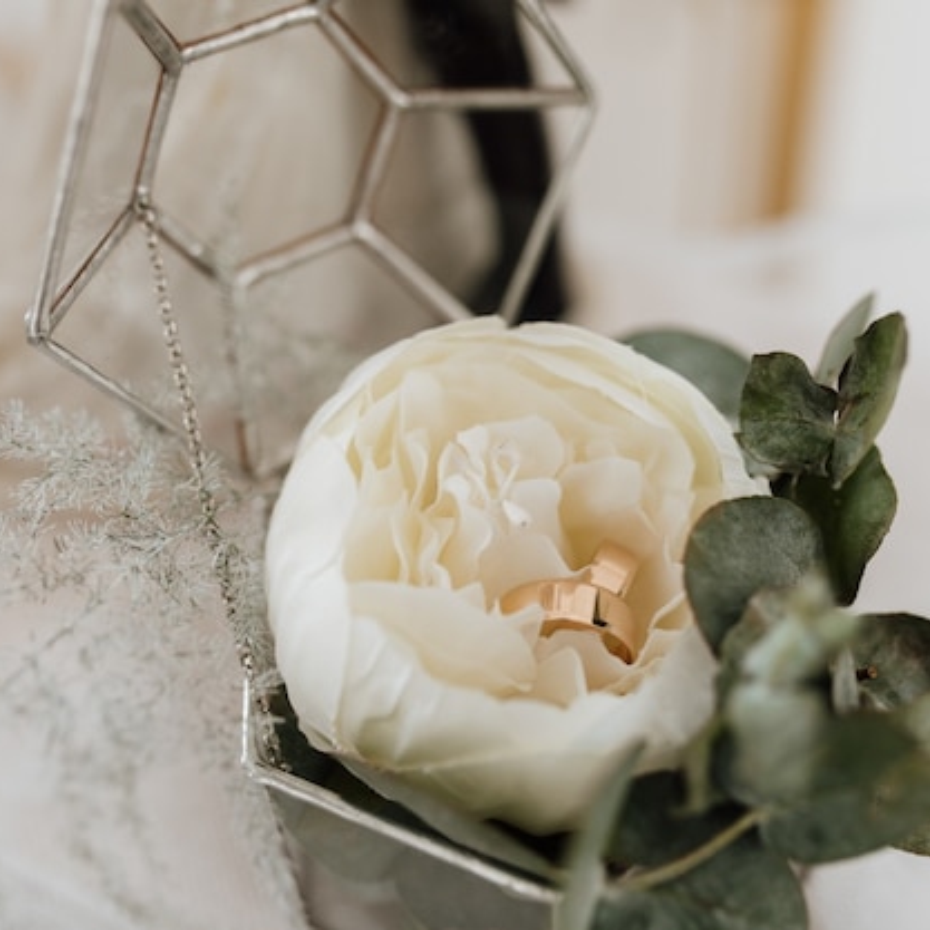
the depth at the silver chain, in cm? Number only. Answer: 33.5
I'd like to know the distance between the pair of gold rings near column 587, row 601 and the eucalyptus stem near column 694, row 855. Measure in cm. Number only. Answer: 4.3
How far from the surface at column 431, row 487 is the silver chain near column 199, row 471, in cm? Number only. Answer: 4.3
depth of the white peony flower
Measure in cm. Number only. Answer: 31.0
How far back from the lens is the surface at column 190, row 647, in cm? Number only. Answer: 33.3
What's the distance from my viewpoint to the eucalyptus stem near column 694, row 855, in cm? Number only. Answer: 28.6
